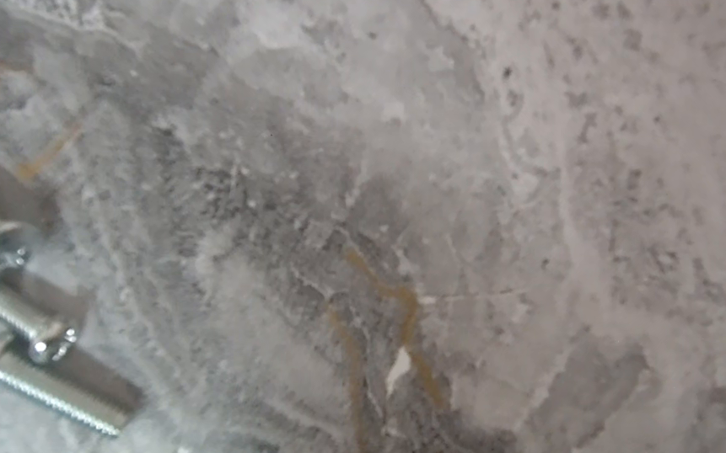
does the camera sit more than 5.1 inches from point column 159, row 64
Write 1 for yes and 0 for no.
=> 0
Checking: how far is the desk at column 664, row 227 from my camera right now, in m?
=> 0.086 meters
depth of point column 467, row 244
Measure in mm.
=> 88 millimeters
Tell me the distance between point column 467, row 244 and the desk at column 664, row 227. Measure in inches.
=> 1.2 inches
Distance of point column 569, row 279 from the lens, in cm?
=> 8.7 centimeters
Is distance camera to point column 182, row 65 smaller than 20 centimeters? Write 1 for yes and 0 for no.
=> 1
